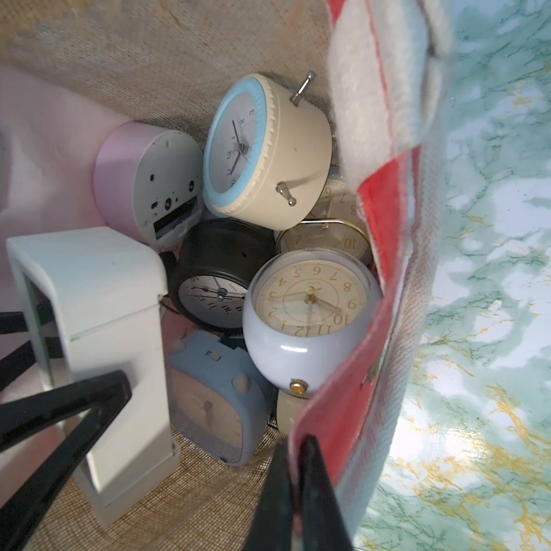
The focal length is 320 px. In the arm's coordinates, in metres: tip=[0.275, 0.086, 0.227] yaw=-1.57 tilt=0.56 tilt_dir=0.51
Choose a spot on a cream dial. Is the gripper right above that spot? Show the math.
Cream dial: pixel (303, 314)
Going straight down, the gripper lands at: (346, 339)
Offset right in the image ~ -0.013 m
Offset up in the image ~ 0.034 m
Image right, in the arm's axes = (cos(yaw), sin(yaw)) = (cos(-1.57), sin(-1.57)) = (0.001, -1.000)
Image up, in the arm's axes = (-sin(yaw), cos(yaw)) = (1.000, 0.001)
Move = offset right * image right + offset up * image up = -0.013 * (0.001, -1.000) + 0.034 * (1.000, 0.001) = (0.034, 0.013) m
New position = tip + move = (0.275, 0.086) + (0.034, 0.013) = (0.309, 0.099) m
Distance to move = sqrt(0.034**2 + 0.013**2) = 0.036 m
Lined up (within 0.02 m)? 0.036 >= 0.02, so no
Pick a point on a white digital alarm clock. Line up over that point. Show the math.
White digital alarm clock: pixel (102, 293)
Going straight down, the gripper lands at: (346, 339)
Offset right in the image ~ -0.092 m
Offset up in the image ~ 0.045 m
Image right, in the arm's axes = (cos(yaw), sin(yaw)) = (cos(-1.57), sin(-1.57)) = (0.001, -1.000)
Image up, in the arm's axes = (-sin(yaw), cos(yaw)) = (1.000, 0.001)
Move = offset right * image right + offset up * image up = -0.092 * (0.001, -1.000) + 0.045 * (1.000, 0.001) = (0.045, 0.092) m
New position = tip + move = (0.275, 0.086) + (0.045, 0.092) = (0.320, 0.178) m
Distance to move = sqrt(0.045**2 + 0.092**2) = 0.102 m
Lined up before the move (within 0.02 m)? 0.102 >= 0.02, so no
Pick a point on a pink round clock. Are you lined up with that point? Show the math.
Pink round clock: pixel (146, 180)
Going straight down, the gripper lands at: (346, 339)
Offset right in the image ~ -0.122 m
Offset up in the image ~ 0.115 m
Image right, in the arm's axes = (cos(yaw), sin(yaw)) = (cos(-1.57), sin(-1.57)) = (0.001, -1.000)
Image up, in the arm's axes = (-sin(yaw), cos(yaw)) = (1.000, 0.001)
Move = offset right * image right + offset up * image up = -0.122 * (0.001, -1.000) + 0.115 * (1.000, 0.001) = (0.115, 0.122) m
New position = tip + move = (0.275, 0.086) + (0.115, 0.122) = (0.390, 0.208) m
Distance to move = sqrt(0.115**2 + 0.122**2) = 0.168 m
Lined up (within 0.02 m)? 0.168 >= 0.02, so no
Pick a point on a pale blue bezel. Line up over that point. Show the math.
Pale blue bezel: pixel (253, 151)
Going straight down, the gripper lands at: (346, 339)
Offset right in the image ~ -0.039 m
Offset up in the image ~ 0.120 m
Image right, in the arm's axes = (cos(yaw), sin(yaw)) = (cos(-1.57), sin(-1.57)) = (0.001, -1.000)
Image up, in the arm's axes = (-sin(yaw), cos(yaw)) = (1.000, 0.001)
Move = offset right * image right + offset up * image up = -0.039 * (0.001, -1.000) + 0.120 * (1.000, 0.001) = (0.120, 0.039) m
New position = tip + move = (0.275, 0.086) + (0.120, 0.039) = (0.395, 0.125) m
Distance to move = sqrt(0.120**2 + 0.039**2) = 0.126 m
Lined up before the move (within 0.02 m)? 0.126 >= 0.02, so no
